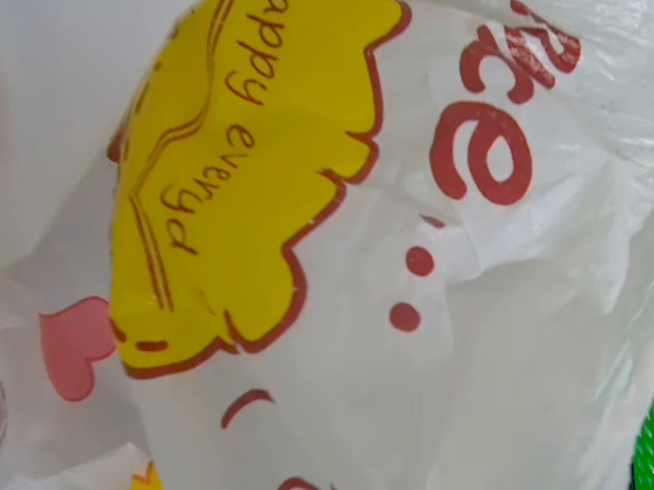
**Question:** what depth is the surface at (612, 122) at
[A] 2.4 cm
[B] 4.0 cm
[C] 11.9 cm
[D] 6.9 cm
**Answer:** C

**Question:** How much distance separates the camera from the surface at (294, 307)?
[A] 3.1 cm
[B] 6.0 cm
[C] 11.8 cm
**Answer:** C

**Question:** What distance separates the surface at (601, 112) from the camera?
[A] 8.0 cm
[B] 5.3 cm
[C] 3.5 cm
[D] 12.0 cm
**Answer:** D

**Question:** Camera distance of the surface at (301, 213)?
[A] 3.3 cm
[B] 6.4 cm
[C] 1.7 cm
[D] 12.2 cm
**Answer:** D

